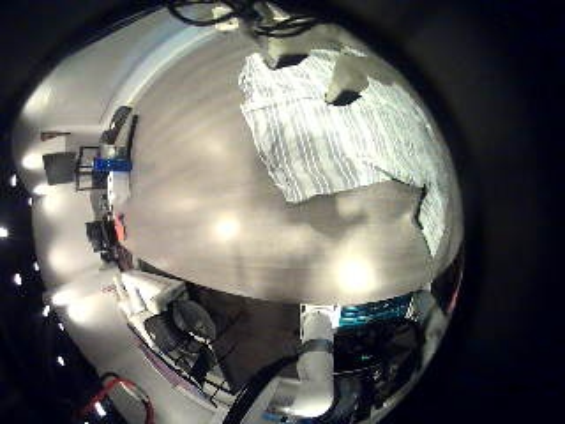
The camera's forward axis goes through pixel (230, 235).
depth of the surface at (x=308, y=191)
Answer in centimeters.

~22.6 centimeters

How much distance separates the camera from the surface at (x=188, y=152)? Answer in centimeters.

~37.5 centimeters

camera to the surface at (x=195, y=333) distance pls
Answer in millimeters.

~1170 millimeters

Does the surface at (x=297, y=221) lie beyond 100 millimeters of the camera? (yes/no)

yes

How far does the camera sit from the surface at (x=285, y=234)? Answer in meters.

~0.281 meters

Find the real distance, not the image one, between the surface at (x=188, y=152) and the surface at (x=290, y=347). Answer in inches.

~77.0 inches

